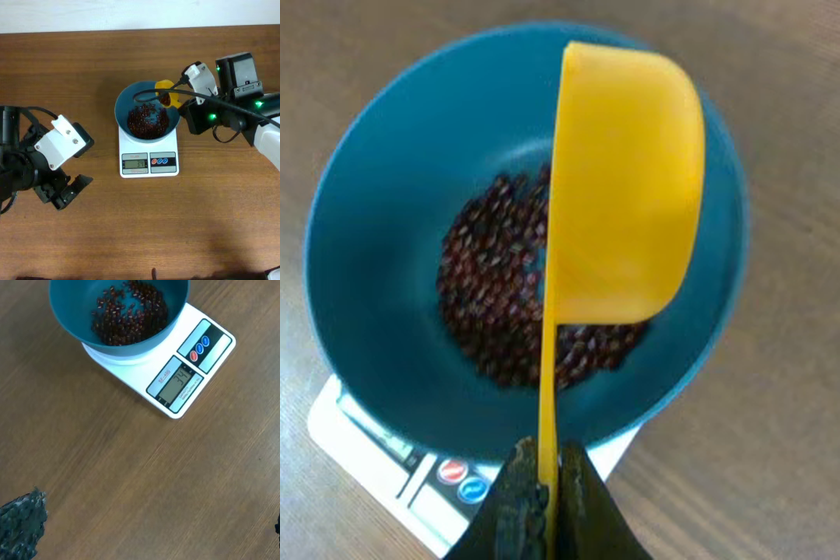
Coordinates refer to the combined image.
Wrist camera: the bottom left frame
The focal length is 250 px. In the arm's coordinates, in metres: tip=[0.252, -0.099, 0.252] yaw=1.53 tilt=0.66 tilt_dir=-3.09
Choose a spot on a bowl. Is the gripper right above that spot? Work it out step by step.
Bowl: at (72, 311)
Spot straight below the gripper: (178, 482)
Offset right in the picture ≈ -0.136 m
Offset up in the picture ≈ 0.220 m
Picture right, in the arm's axes = (cos(yaw), sin(yaw)) = (cos(1.53), sin(1.53)) = (0.041, 0.999)
Picture up, in the arm's axes = (-sin(yaw), cos(yaw)) = (-0.999, 0.041)
Move = offset right × picture right + offset up × picture up = -0.136 × (0.041, 0.999) + 0.220 × (-0.999, 0.041) = (-0.225, -0.127) m
Goal = tip + move = (0.252, -0.099) + (-0.225, -0.127) = (0.027, -0.226) m
Length of the move = √((-0.225)² + (-0.127)²) = 0.258 m
Lined up (within 0.02 m)? 0.258 ≥ 0.02, so no
